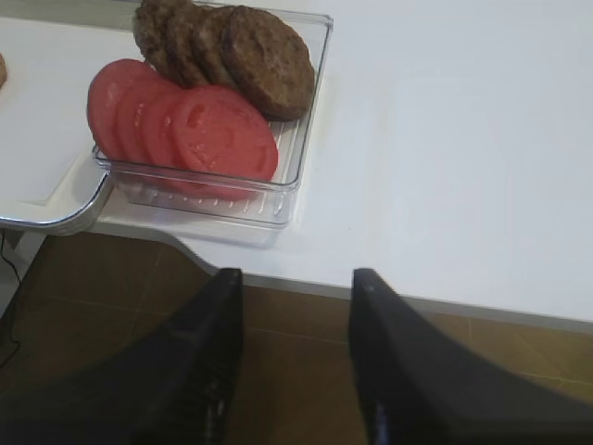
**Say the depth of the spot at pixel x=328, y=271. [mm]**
299 mm

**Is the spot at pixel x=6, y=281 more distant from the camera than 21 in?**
yes

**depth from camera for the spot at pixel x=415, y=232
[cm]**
31.9 cm

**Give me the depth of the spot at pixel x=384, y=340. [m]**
0.083 m

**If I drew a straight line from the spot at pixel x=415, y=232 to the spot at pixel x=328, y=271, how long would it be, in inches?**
2.8 in

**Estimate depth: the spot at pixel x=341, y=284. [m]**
0.294 m

